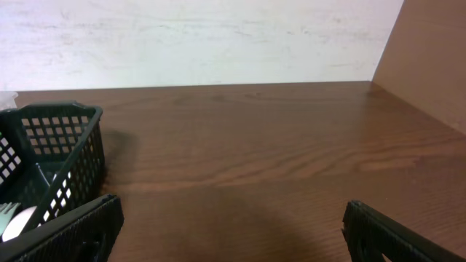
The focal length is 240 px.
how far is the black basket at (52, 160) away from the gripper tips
That's about 35.1 cm.
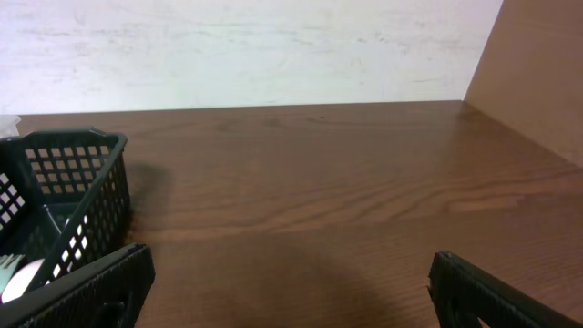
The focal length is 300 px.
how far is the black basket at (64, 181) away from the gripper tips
That's about 34.0 cm.
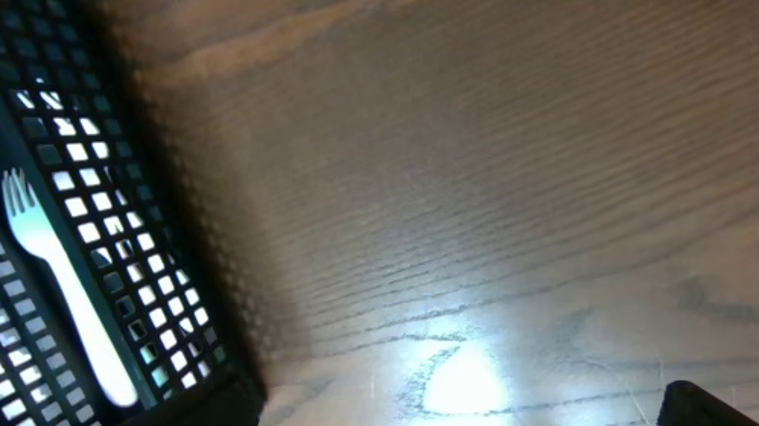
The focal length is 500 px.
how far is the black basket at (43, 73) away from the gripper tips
That's about 24.6 cm.
